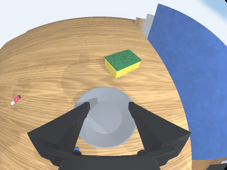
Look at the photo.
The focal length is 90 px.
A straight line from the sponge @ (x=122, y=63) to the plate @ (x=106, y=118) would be 16.1 cm long.
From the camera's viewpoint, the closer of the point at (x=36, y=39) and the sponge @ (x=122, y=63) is the sponge @ (x=122, y=63).
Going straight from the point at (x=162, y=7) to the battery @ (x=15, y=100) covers 112.6 cm.
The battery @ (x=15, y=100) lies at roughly 16.9 cm from the camera.
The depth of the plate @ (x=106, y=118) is 20.2 cm.
